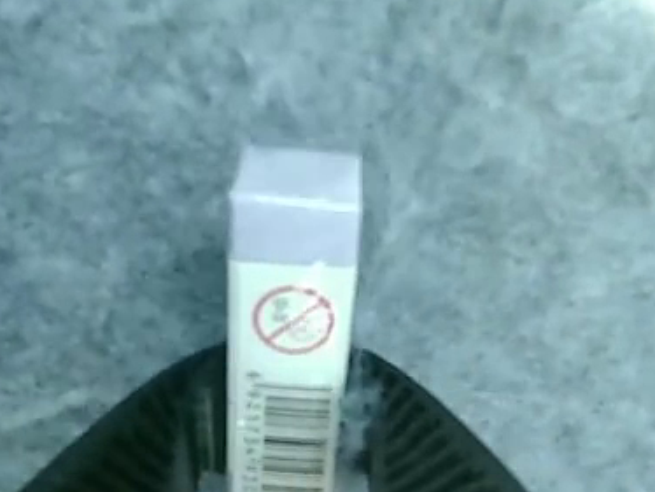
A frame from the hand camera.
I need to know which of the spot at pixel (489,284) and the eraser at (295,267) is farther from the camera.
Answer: That would be the spot at pixel (489,284).
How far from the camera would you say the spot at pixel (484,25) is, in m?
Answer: I'd estimate 0.10 metres.
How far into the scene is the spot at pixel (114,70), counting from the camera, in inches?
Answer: It's roughly 4 inches from the lens.
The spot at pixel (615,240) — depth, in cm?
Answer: 12 centimetres.
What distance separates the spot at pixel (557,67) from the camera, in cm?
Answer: It's about 11 centimetres away.
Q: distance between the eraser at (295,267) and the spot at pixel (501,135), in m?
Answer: I'd say 0.04 metres.
